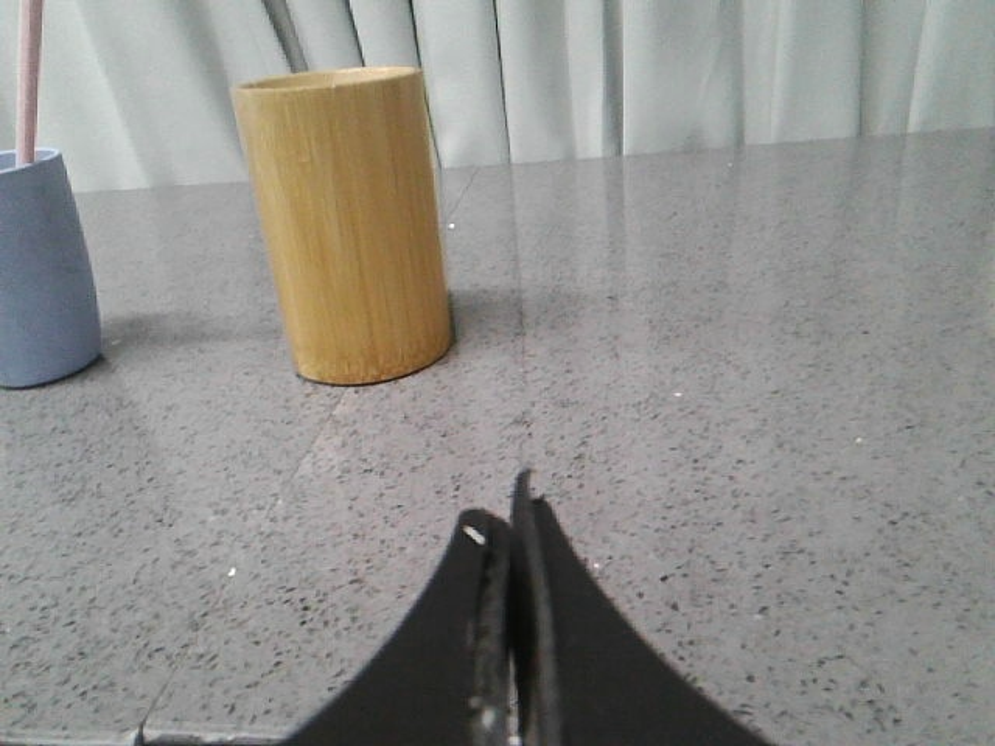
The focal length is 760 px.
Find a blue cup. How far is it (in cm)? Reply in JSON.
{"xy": [50, 317], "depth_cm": 37.9}
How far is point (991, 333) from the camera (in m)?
0.344
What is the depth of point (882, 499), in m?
0.249
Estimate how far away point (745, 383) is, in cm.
32.5
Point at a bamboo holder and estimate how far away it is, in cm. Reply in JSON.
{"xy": [336, 139], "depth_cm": 30.9}
